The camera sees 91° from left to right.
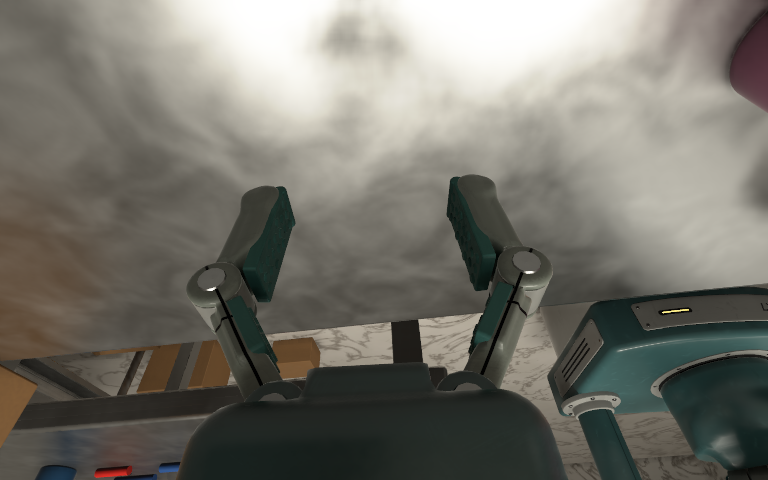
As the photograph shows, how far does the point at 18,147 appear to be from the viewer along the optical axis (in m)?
0.214

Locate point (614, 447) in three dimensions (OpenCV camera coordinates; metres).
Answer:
(0.337, 0.303, 0.554)

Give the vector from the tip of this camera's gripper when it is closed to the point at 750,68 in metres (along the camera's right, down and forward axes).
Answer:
(0.179, -0.072, 0.061)

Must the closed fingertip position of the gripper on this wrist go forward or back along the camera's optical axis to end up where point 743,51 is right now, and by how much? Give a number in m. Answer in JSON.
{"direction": "forward", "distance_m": 0.063}

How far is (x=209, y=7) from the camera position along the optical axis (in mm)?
168

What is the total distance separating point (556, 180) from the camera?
245 mm

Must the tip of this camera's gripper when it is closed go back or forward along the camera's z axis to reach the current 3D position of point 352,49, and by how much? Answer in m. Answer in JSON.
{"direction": "forward", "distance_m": 0.063}

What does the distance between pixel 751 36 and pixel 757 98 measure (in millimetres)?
29

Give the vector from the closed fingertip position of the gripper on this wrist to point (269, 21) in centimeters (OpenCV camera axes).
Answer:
(-4.8, -9.0, 5.3)

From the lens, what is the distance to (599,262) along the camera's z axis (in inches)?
12.10

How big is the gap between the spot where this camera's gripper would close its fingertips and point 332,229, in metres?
0.153

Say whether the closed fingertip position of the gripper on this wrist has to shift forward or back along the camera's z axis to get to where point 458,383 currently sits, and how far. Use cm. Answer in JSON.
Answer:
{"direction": "back", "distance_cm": 4.8}

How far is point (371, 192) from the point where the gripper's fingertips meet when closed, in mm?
129

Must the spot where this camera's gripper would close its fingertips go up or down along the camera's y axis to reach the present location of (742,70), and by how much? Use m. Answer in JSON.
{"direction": "up", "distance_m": 0.073}

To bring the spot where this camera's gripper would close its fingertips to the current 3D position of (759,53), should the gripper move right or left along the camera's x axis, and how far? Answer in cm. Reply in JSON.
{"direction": "right", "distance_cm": 17.8}

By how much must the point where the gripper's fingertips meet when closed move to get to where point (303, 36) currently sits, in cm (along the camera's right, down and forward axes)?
(-3.3, -8.6, 5.8)

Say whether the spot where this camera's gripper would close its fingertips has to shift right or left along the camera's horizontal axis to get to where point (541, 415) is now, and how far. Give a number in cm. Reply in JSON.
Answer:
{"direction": "right", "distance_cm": 2.9}

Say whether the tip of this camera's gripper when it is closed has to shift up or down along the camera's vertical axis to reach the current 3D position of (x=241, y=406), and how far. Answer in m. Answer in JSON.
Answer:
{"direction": "down", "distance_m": 0.036}
